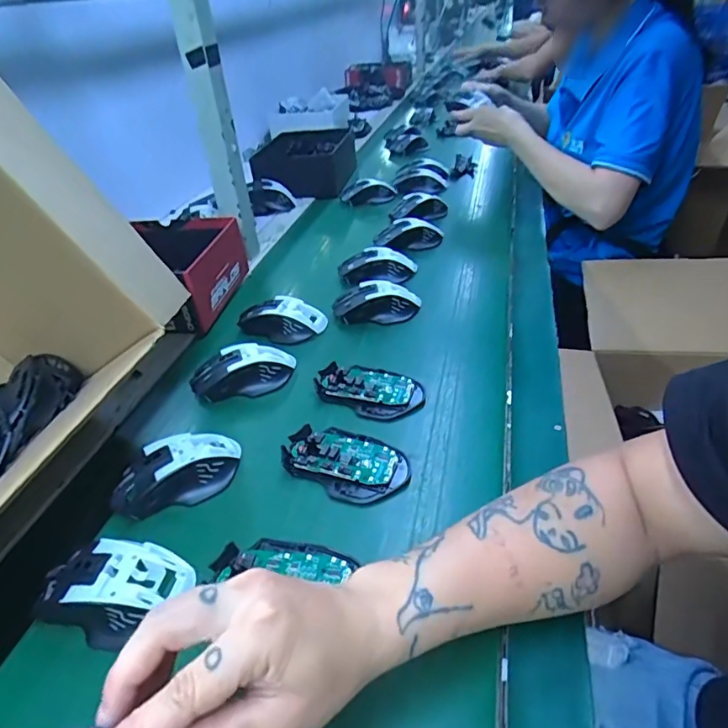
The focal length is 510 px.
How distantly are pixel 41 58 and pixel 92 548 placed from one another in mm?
785

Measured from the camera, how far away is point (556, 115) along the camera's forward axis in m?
0.927

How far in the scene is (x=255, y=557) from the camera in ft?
1.276

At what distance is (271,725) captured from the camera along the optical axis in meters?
0.233

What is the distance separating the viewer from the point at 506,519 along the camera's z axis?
331 mm

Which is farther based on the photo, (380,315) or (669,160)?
(669,160)

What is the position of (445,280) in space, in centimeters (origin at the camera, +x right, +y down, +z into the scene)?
(11.7, -12.1, 74.0)

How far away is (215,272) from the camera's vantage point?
2.317ft

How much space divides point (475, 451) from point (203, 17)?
61.8 cm

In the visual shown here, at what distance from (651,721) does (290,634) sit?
35.0 centimetres

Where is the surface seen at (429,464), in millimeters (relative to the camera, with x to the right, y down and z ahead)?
(60, 91, 467)

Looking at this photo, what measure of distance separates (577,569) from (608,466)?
7.6cm

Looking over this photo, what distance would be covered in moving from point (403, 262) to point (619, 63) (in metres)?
0.503

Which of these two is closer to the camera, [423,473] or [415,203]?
[423,473]

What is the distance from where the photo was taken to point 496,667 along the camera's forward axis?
337 mm

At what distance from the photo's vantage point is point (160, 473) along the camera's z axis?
0.440m

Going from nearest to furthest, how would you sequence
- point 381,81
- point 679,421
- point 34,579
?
point 679,421 → point 34,579 → point 381,81

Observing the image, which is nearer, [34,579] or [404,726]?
[404,726]

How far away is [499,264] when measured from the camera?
820mm

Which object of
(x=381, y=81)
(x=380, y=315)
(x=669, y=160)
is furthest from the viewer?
(x=381, y=81)

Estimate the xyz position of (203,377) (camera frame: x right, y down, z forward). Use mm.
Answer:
(-177, 15, 564)

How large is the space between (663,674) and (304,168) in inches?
40.80

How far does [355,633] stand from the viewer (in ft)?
0.857
